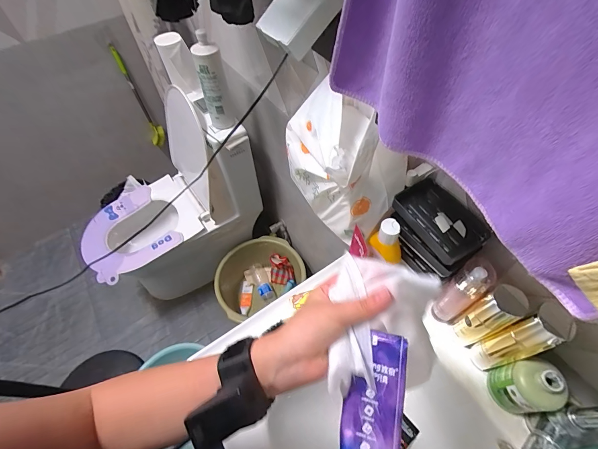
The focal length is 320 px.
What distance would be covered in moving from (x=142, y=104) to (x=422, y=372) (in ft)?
5.610

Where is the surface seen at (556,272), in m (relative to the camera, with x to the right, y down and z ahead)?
(0.196, 0.036, 0.241)

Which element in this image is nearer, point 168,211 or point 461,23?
point 461,23

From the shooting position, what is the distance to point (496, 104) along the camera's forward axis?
243 millimetres

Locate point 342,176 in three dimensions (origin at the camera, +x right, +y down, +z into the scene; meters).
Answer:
(0.059, -0.066, 0.432)

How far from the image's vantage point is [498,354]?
498mm

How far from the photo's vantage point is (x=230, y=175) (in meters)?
1.170

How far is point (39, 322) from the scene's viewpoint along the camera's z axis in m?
1.493

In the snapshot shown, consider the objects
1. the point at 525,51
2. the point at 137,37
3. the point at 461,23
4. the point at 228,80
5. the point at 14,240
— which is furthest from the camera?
the point at 14,240

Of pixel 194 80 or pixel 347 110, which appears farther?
pixel 194 80

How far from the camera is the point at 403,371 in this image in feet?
0.871

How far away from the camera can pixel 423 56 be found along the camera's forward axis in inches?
9.88

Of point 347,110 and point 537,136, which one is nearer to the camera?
point 537,136

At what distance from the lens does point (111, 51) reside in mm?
1358

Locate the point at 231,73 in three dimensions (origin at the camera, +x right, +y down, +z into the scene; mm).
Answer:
(-211, -474, 997)

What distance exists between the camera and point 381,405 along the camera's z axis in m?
0.267

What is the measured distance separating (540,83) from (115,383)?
1.424 feet

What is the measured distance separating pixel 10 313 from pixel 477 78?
2.080 meters

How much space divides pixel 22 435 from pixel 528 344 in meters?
0.572

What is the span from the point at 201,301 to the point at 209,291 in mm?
94

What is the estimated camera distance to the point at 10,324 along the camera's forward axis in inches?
59.39

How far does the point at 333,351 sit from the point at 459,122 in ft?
0.744

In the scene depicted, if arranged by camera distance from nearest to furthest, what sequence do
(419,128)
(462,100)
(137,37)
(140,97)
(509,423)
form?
(462,100), (419,128), (509,423), (137,37), (140,97)
